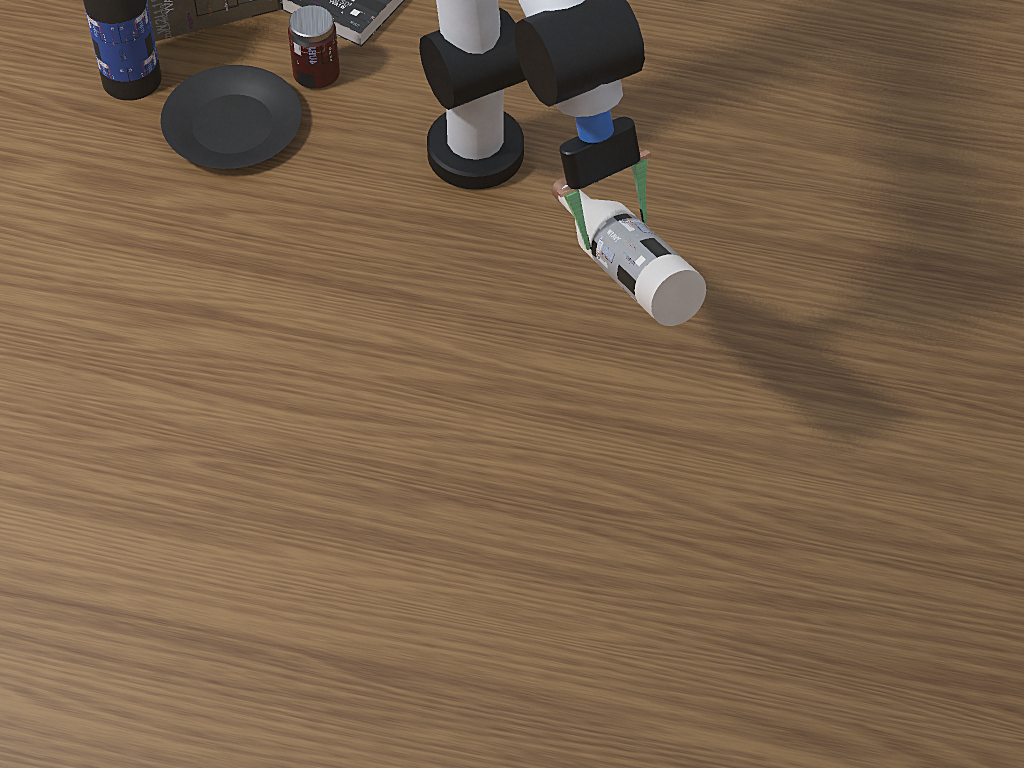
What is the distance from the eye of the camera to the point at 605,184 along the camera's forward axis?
9.465 feet

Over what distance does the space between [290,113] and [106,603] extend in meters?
0.822

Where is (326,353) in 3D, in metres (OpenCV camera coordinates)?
(-0.248, -0.041, 2.709)

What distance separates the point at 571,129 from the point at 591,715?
36.90 inches

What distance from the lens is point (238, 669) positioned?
2.435 meters

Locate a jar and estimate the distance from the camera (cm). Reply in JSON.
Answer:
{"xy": [313, 47], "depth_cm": 291.4}

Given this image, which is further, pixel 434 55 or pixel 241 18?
pixel 241 18

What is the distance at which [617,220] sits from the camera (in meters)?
2.498

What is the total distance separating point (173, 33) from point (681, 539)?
3.733 feet

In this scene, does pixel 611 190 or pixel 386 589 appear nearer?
pixel 386 589

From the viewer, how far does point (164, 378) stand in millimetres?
2684

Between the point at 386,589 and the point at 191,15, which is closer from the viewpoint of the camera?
the point at 386,589

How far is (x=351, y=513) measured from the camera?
2.563 m

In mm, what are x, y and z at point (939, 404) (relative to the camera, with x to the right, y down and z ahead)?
(562, 27, 2665)

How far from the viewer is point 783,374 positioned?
269.2 centimetres

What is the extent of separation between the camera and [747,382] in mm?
2684

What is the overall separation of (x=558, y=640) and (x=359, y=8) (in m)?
1.094

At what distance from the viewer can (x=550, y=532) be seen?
100.33 inches
